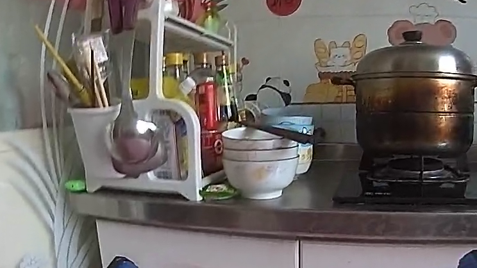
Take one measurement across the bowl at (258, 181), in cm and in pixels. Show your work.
Actual span: about 10.8 cm
Opposite edges: (226, 175), (293, 179)
Span in the image = sqrt((293 - 226)^2 + (179 - 175)^2) = 67 px
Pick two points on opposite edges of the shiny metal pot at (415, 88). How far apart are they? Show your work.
Actual span: about 26.3 cm
Opposite edges: (354, 73), (473, 131)
Span in the image = sqrt((473 - 354)^2 + (131 - 73)^2) = 132 px
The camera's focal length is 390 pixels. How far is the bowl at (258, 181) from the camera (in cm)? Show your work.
Distance from the camera = focal length * actual span / span in the image = 390 * 10.8 / 67 = 62.9 cm
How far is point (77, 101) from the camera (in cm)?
55.9
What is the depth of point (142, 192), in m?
0.645
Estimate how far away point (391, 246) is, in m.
0.563
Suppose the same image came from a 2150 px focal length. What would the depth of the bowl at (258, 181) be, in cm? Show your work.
Distance from the camera = focal length * actual span / span in the image = 2150 * 10.8 / 67 = 346.6 cm
